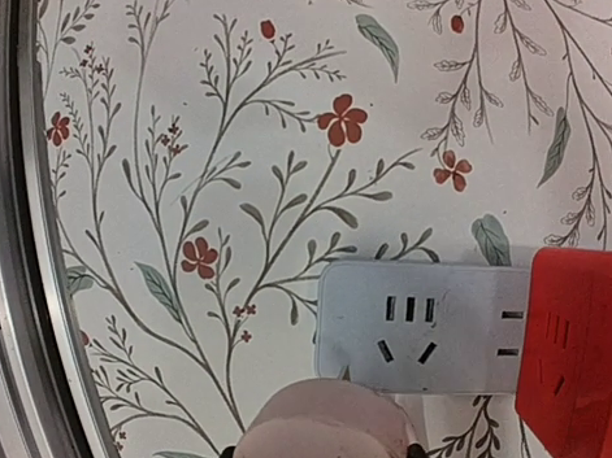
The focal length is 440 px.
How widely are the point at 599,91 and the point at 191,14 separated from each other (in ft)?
0.588

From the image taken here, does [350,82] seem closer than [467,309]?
No

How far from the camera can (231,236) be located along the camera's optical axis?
170 millimetres

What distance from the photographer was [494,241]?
0.160 m

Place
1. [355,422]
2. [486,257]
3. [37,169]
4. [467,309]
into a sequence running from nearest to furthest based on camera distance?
1. [355,422]
2. [467,309]
3. [486,257]
4. [37,169]

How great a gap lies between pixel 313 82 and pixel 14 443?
23.5cm

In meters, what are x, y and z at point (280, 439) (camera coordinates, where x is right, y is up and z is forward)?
(-0.005, -0.039, 0.075)

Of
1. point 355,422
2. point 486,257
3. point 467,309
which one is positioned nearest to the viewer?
point 355,422

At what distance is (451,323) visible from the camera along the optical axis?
0.135 metres

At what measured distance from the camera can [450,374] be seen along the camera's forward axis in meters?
0.135

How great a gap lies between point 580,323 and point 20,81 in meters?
0.252

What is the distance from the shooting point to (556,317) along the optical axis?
109mm

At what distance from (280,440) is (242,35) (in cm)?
15.4

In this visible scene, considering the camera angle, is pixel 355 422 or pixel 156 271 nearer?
pixel 355 422

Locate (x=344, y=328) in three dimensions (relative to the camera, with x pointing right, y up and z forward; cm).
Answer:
(1.2, -3.2, 13.9)

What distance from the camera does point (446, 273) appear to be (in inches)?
5.32

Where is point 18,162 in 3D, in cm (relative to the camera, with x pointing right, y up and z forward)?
(-14.1, 3.3, 18.5)

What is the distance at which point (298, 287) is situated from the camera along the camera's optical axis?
168 millimetres

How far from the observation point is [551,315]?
11.3cm

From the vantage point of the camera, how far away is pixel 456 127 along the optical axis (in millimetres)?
162

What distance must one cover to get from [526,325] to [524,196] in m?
0.054

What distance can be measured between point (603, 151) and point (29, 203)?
10.19 inches
